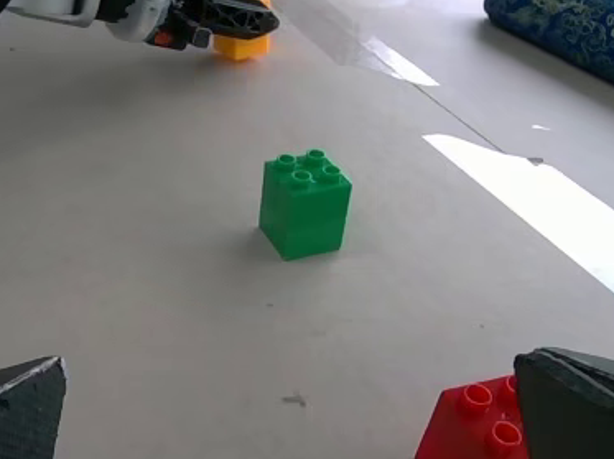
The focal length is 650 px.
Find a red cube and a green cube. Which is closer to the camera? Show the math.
Red cube: pixel (471, 454), depth ≈ 19.1 cm
Green cube: pixel (307, 191), depth ≈ 28.2 cm
Depths: 19.1 < 28.2
Closer: red cube
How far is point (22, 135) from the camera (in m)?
0.369
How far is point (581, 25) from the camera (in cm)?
50.3
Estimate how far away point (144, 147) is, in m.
0.369
